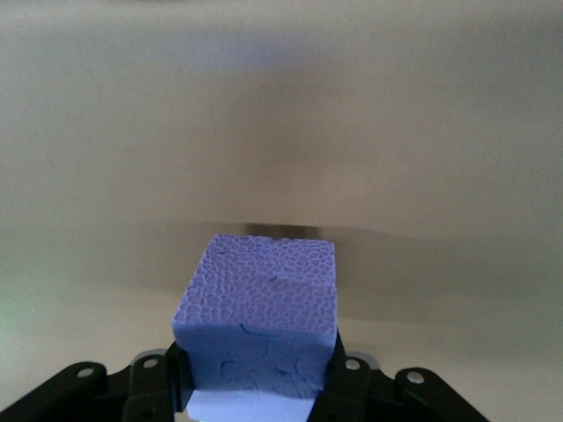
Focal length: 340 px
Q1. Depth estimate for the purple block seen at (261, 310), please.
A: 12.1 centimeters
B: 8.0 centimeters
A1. A: 12.1 centimeters

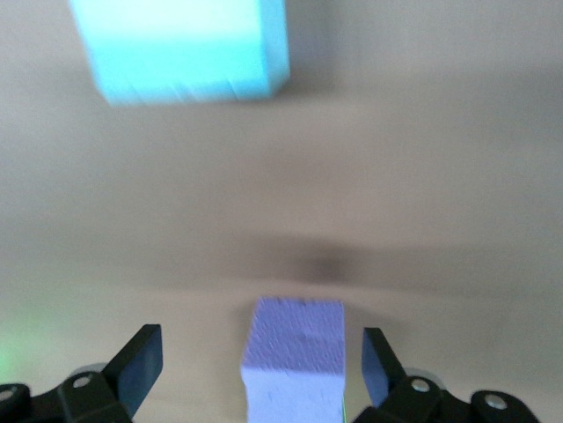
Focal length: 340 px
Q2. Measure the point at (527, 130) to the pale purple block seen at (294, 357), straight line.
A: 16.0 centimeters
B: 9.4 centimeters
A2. A: 16.0 centimeters

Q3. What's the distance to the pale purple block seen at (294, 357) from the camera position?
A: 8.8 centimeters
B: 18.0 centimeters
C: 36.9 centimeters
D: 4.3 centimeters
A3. B: 18.0 centimeters

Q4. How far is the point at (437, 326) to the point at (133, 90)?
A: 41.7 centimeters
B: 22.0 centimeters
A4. B: 22.0 centimeters

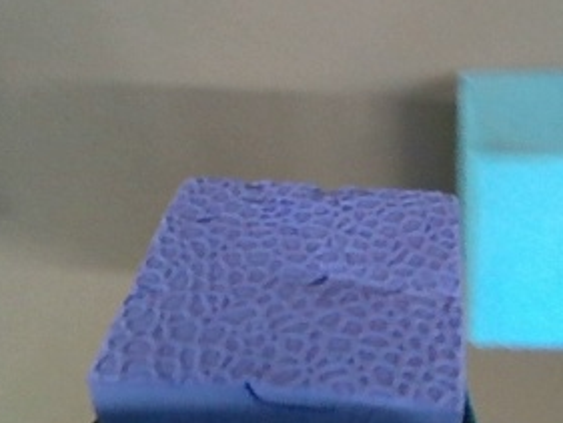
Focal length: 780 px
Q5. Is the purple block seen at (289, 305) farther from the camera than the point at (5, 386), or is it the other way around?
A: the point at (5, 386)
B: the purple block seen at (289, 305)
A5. A: the point at (5, 386)

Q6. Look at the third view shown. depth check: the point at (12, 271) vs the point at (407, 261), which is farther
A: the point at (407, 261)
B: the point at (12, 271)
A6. B: the point at (12, 271)

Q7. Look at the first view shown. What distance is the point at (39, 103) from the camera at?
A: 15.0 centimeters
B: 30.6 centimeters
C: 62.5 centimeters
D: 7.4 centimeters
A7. A: 15.0 centimeters

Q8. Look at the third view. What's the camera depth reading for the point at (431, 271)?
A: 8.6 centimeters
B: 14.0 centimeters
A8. B: 14.0 centimeters

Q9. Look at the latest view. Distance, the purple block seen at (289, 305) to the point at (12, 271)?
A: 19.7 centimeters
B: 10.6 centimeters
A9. A: 19.7 centimeters

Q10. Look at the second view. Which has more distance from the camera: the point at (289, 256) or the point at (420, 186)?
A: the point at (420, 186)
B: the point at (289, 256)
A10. B: the point at (289, 256)

